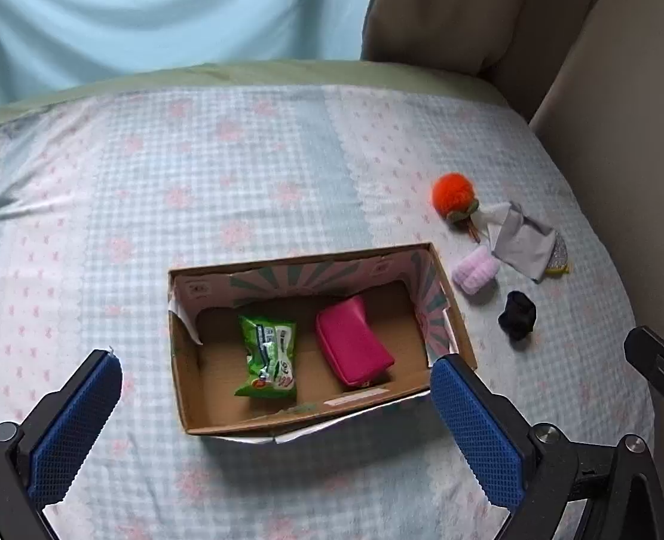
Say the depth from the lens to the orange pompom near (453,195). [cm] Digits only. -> 56.5
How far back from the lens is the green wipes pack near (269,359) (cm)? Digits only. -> 39.6
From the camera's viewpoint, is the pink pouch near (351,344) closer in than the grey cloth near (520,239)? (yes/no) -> Yes.
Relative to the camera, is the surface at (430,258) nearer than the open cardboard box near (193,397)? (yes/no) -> No.
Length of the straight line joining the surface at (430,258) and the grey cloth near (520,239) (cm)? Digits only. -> 27.2
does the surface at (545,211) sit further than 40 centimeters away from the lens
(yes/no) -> Yes.
